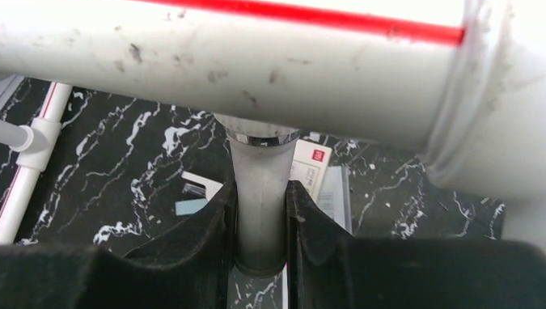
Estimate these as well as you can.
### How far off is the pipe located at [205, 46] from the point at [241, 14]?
The distance is about 0.9 cm.

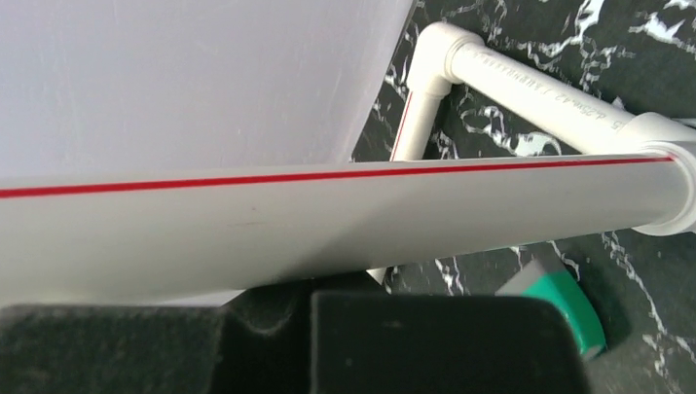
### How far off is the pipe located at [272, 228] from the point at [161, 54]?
The distance is about 32.2 cm.

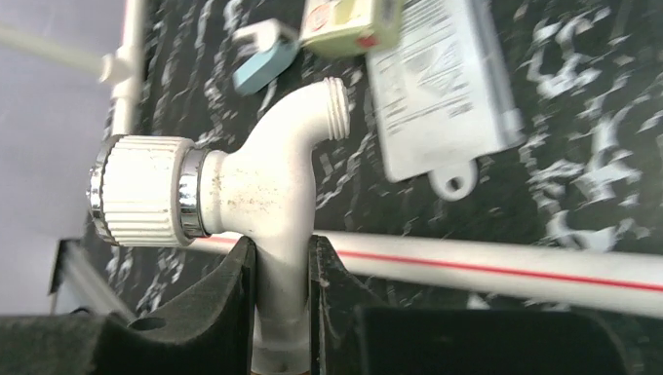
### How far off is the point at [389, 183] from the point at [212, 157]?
The distance is about 17.0 cm.

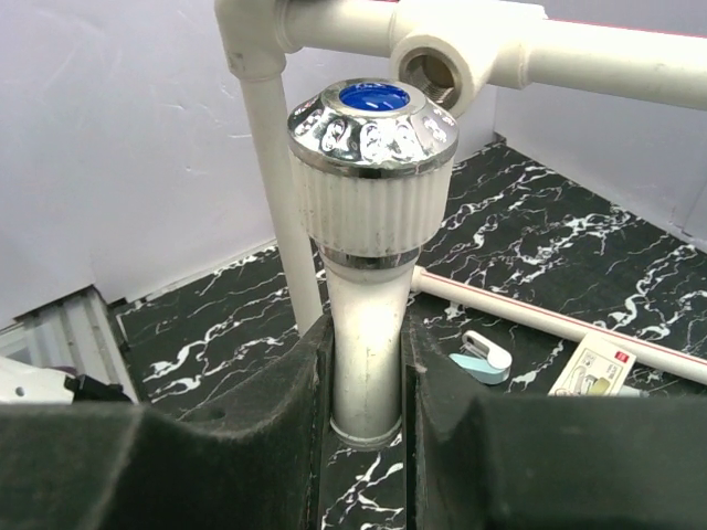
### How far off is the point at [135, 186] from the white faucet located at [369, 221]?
The distance is about 60.6 cm.

